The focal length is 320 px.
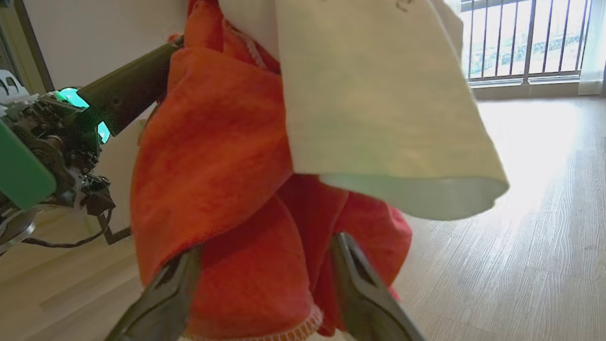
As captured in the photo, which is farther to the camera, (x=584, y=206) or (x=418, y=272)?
(x=584, y=206)

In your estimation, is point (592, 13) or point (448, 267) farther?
point (592, 13)

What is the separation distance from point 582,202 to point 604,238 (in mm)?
252

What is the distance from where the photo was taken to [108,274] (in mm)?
1170

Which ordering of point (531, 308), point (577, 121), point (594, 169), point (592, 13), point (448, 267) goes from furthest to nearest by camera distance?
point (592, 13) → point (577, 121) → point (594, 169) → point (448, 267) → point (531, 308)

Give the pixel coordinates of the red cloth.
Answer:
(238,154)

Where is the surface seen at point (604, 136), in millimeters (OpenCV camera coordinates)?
(1578, -178, 1845)

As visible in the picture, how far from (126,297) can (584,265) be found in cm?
136.9

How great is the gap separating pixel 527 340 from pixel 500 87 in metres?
2.944

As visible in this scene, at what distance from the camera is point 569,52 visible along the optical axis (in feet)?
9.457

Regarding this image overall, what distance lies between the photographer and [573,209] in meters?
1.175

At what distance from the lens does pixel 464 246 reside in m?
1.035

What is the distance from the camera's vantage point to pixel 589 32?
108.25 inches

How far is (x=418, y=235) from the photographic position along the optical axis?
111.1cm

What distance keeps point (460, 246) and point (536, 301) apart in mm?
261

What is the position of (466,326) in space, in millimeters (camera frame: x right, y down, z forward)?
(364, 349, 737)

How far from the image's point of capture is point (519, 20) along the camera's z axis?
2979mm

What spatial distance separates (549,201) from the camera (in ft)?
4.086
